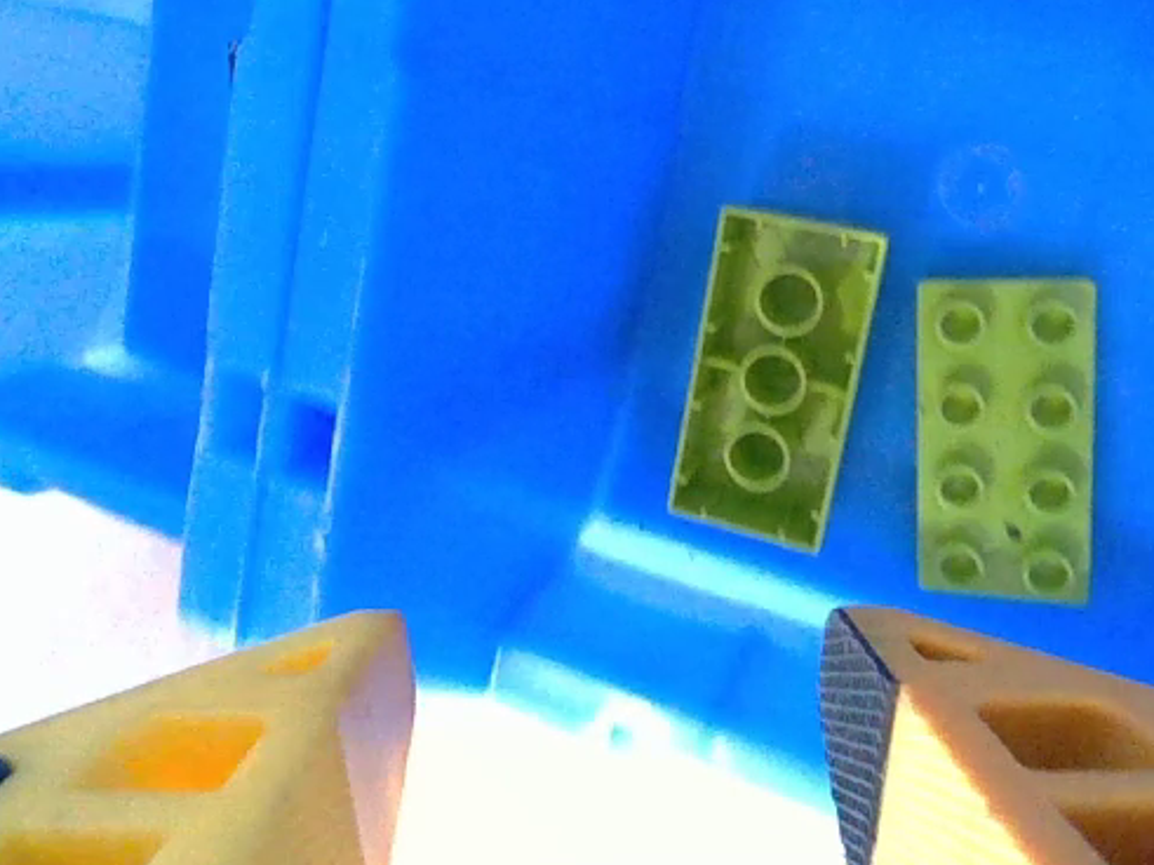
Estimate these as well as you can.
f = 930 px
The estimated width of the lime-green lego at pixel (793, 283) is 3.1 cm.
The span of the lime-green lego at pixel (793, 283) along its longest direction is 6.2 cm.
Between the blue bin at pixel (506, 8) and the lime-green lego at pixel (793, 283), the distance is 8.3 cm.
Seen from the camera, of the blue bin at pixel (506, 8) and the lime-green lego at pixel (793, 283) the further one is the lime-green lego.
